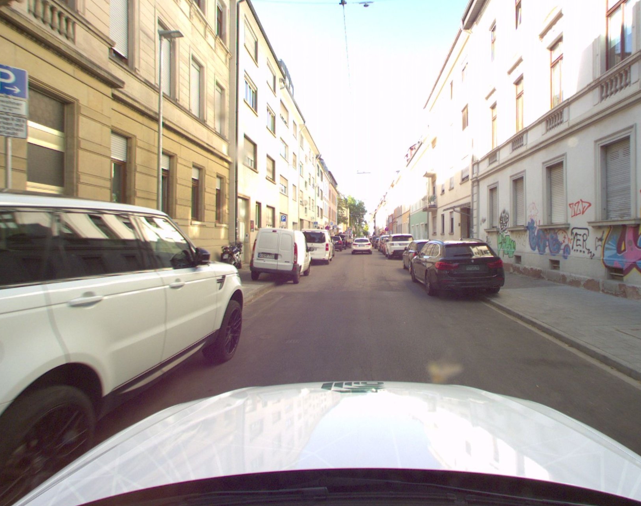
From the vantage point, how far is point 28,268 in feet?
7.19

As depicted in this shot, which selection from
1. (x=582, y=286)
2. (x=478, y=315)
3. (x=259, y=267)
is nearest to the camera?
(x=478, y=315)

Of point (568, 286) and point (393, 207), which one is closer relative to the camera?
point (568, 286)

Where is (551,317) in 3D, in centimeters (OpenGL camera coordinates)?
(419, -116, -667)

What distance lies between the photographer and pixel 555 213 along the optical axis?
11.3 meters

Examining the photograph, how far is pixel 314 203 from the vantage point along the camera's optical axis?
48.7m

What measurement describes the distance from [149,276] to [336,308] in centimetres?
547

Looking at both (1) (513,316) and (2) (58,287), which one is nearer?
(2) (58,287)

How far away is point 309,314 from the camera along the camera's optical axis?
7.68m

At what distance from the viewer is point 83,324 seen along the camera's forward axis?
7.82 feet

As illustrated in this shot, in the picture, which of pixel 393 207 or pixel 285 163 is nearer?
pixel 285 163

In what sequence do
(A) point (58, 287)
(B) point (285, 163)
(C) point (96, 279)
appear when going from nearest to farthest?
1. (A) point (58, 287)
2. (C) point (96, 279)
3. (B) point (285, 163)

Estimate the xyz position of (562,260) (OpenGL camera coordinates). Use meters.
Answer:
(7.10, -0.22, -10.69)

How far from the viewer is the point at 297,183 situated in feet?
118

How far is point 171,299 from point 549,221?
12.0 metres

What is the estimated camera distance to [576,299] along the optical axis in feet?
26.8

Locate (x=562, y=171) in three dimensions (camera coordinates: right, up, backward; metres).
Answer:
(7.22, 2.40, -10.76)

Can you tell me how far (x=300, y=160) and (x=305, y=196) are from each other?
5014mm

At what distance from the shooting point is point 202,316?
13.2 feet

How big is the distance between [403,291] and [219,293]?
278 inches

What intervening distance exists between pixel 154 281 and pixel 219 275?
4.49 feet

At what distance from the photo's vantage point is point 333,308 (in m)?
8.24

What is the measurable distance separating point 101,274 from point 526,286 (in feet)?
35.6
